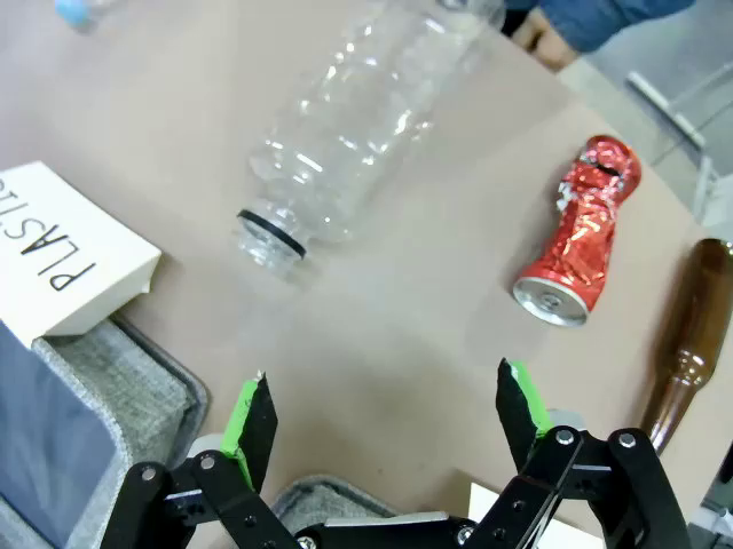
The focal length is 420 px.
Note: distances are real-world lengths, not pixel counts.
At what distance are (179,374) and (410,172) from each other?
186mm

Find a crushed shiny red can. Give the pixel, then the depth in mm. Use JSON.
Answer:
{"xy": [580, 235], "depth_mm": 230}

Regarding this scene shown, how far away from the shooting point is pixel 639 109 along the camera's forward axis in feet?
4.13

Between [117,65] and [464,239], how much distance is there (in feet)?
0.91

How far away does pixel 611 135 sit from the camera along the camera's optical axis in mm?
278

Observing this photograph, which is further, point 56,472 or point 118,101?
point 118,101

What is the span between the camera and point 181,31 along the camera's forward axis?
242 millimetres

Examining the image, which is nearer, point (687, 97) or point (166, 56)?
point (166, 56)

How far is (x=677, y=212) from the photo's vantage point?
28.6 cm

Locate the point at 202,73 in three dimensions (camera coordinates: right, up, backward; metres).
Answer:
(-0.115, 0.141, -0.242)

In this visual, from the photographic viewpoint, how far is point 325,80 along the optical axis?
25.2 centimetres

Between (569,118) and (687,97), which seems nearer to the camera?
(569,118)

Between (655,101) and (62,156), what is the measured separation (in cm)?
182.7

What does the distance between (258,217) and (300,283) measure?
0.148 ft

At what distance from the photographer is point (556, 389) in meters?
0.25

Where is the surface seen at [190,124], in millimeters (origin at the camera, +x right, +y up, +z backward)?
(-117, 102, -238)

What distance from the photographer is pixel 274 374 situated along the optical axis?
0.761ft

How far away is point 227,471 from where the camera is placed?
0.09 meters
